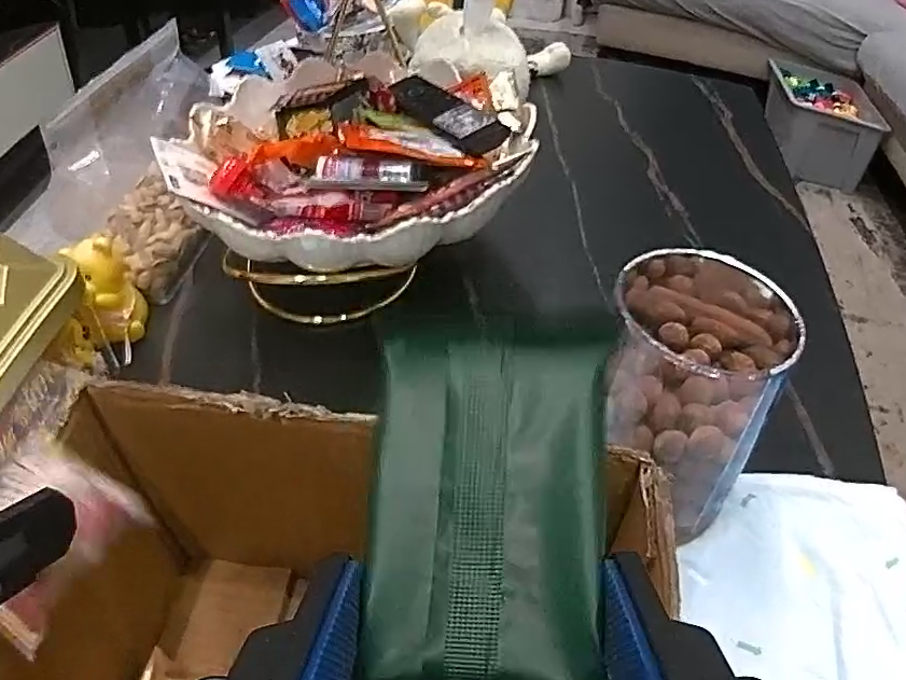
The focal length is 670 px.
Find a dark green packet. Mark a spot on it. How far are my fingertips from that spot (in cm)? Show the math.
Where the fingertips would meet: at (484, 573), depth ≈ 12.9 cm
Dark green packet: at (478, 657), depth ≈ 10.8 cm
Ahead = object depth − fingertip depth = 10.8 − 12.9 = -2.1 cm
Right of the fingertips ≈ -0.1 cm
Down from the fingertips ≈ 0.9 cm
Distance = √(ahead² + right² + down²) = √((-2.1)² + (-0.1)² + 0.9²) = 2.3 cm
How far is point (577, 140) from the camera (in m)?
0.689
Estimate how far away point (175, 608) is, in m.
0.319
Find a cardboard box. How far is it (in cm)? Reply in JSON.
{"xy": [256, 487], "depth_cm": 27.3}
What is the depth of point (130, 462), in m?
0.274
